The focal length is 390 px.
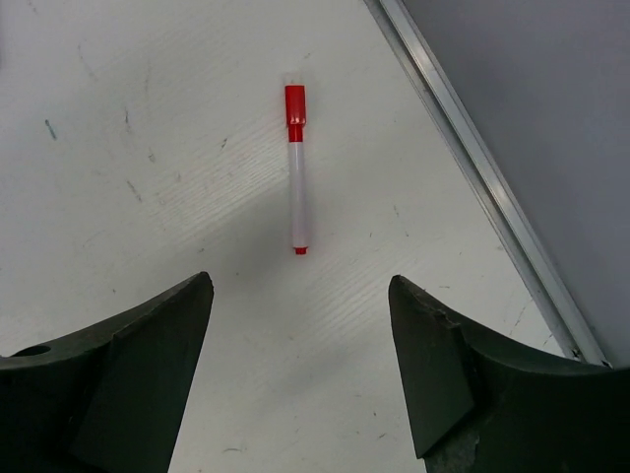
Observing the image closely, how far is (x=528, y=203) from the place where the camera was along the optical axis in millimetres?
274

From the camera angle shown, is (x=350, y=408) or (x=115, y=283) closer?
(x=115, y=283)

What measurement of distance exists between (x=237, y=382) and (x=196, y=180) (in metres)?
0.14

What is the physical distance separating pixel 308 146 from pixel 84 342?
7.60 inches

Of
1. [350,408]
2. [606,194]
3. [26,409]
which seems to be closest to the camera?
[26,409]

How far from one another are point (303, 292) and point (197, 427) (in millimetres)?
120

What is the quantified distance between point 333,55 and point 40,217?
209mm

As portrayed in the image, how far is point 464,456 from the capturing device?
0.260 ft

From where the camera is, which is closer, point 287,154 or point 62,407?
point 62,407

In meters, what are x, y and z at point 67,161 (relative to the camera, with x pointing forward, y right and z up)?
(0.234, -0.152, 0.050)

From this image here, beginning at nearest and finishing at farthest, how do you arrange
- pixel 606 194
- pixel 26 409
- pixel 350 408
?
pixel 26 409 < pixel 606 194 < pixel 350 408

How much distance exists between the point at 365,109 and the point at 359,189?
52 mm

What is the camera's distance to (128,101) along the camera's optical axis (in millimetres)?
234

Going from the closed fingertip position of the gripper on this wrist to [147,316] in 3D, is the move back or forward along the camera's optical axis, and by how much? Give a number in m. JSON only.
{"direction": "back", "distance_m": 0.049}

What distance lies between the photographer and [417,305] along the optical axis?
0.11 metres

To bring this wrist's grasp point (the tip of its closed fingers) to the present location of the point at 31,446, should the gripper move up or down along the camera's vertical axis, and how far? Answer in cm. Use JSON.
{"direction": "down", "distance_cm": 1.6}

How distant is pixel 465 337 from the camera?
88 mm

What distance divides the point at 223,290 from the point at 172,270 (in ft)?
0.12

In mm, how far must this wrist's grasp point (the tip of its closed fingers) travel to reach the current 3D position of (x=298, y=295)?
114

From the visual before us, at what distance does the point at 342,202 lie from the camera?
0.26 metres

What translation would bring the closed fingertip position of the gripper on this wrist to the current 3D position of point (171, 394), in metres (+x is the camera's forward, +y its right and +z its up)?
(-0.036, -0.036, -0.028)

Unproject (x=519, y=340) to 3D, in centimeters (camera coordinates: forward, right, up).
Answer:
(28.7, 15.3, -7.3)

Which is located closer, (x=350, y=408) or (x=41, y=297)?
(x=41, y=297)

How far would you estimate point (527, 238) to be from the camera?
0.923 ft

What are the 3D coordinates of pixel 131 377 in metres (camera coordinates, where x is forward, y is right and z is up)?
(0.089, -0.043, -0.031)

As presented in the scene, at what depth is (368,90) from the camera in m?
0.25

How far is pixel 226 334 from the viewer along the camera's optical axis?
259 mm
